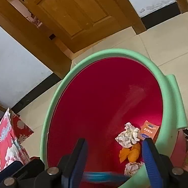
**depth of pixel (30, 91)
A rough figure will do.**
Around 1.77 m

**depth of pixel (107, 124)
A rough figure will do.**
Around 0.39 m

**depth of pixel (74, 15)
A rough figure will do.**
Around 1.41 m

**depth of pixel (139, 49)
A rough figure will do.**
Around 1.10 m

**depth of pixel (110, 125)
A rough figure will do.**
Around 0.40 m

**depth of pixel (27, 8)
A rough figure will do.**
Around 1.49 m

